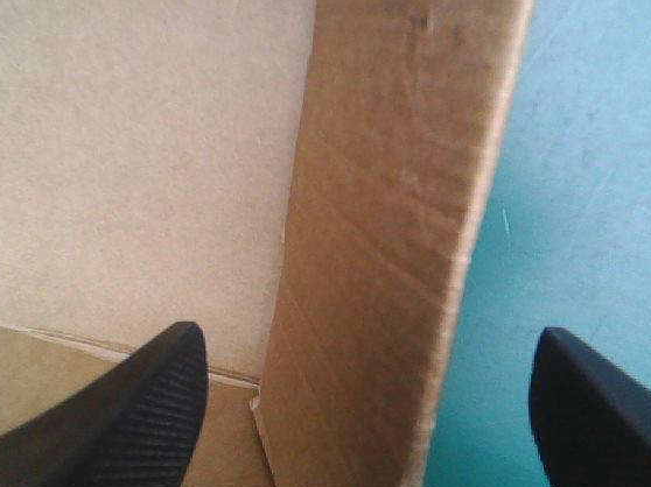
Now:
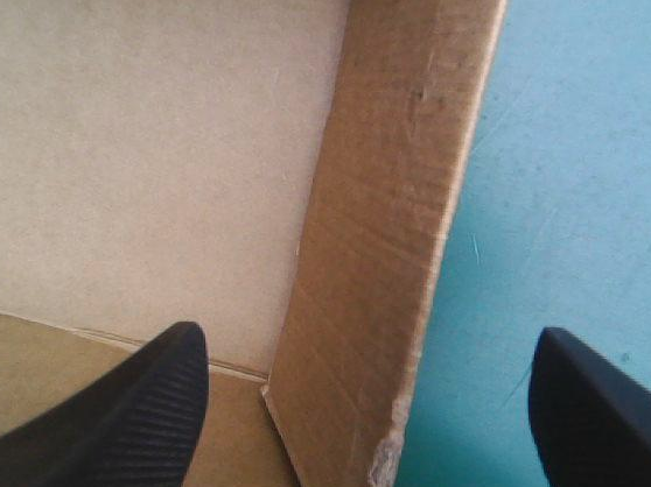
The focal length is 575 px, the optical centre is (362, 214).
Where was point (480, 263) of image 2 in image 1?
[511, 241]
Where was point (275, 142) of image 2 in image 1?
[243, 94]
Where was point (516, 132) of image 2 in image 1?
[560, 67]
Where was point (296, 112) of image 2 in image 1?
[268, 52]
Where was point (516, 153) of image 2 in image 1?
[560, 96]
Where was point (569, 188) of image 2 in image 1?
[631, 140]
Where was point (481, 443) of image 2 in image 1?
[513, 452]
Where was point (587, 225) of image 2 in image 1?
out of view
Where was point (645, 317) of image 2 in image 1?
out of view
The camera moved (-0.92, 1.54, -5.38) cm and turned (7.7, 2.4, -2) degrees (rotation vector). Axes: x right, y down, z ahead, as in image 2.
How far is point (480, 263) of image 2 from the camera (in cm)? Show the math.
Match in image 1: (511, 241)
Lens distortion: small
With the camera's turn undone = (511, 241) rotated by (-7.7, -2.4, 2) degrees = (485, 324)
Disparity in y = 324 - 263 = 61 px
Pixels from centre = 324 - 214 = 110 px
Depth = (focal length * move down - pixels from centre * move ahead) / disparity = (575 * 1.54 - 110 * (-5.38)) / 61 = (885.5 - (-591.8)) / 61 = 1477.3 / 61 = 24.2 cm
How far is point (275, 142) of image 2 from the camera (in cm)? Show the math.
Match in image 1: (243, 94)
Lens distortion: small
With the camera's turn undone = (243, 94) rotated by (-7.7, -2.4, 2) degrees = (223, 168)
Disparity in x = 223 - 275 = -52 px
Pixels from centre = 223 - 362 = -139 px
Depth = (focal length * move right - pixels from centre * move ahead) / disparity = (575 * (-0.92) - (-139) * (-5.38)) / (-52) = (-529 - 747.82) / (-52) = -1276.82 / (-52) = 24.6 cm
